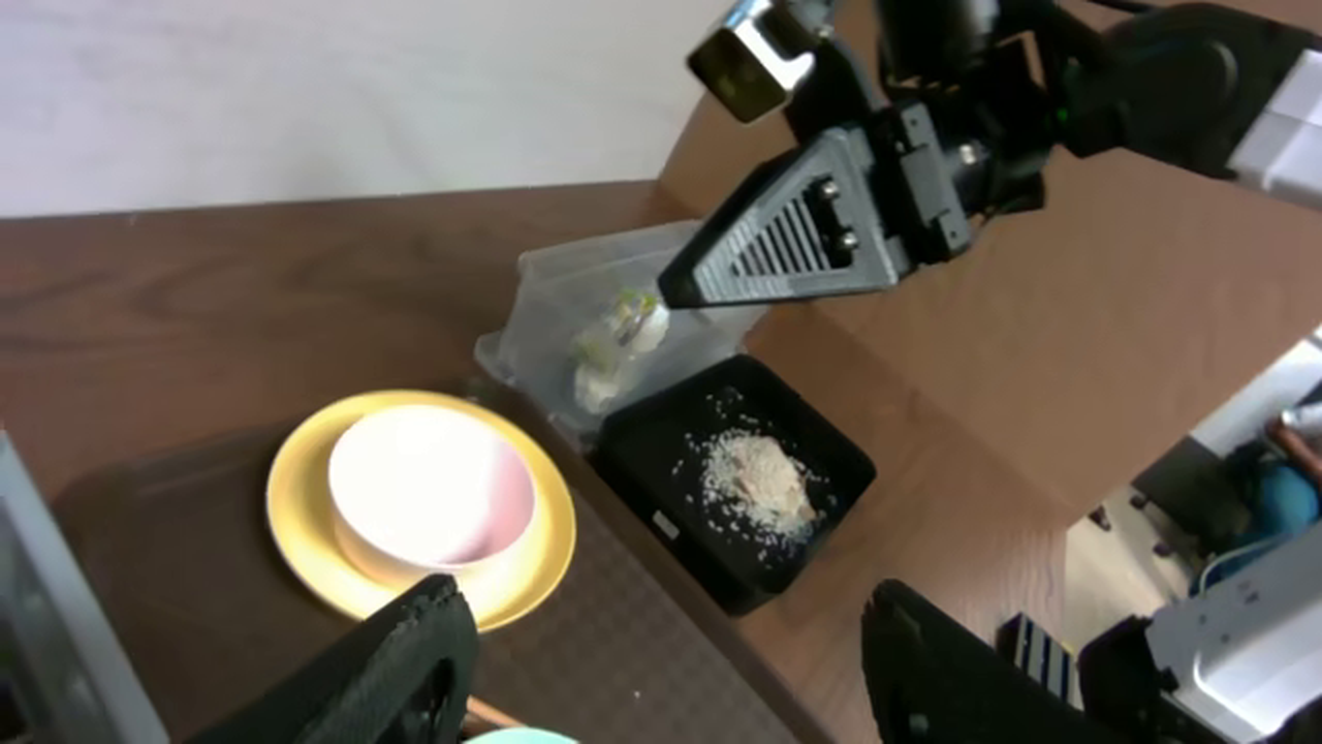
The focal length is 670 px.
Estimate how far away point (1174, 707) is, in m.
0.387
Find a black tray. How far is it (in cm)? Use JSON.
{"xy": [732, 395], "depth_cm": 72.2}
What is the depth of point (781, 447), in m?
0.692
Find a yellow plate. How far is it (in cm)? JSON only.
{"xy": [502, 600], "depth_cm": 40.9}
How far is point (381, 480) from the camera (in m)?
0.409
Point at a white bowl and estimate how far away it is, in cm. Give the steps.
Pixel: (434, 492)
Endpoints: (333, 512), (526, 467)
Apparent size = √((526 - 333)² + (512 - 467)²) = 198 px
Physical size ≈ 11.6 cm
Distance = focal length × physical size / apparent size = 670 × 11.6 / 198 = 39.3 cm
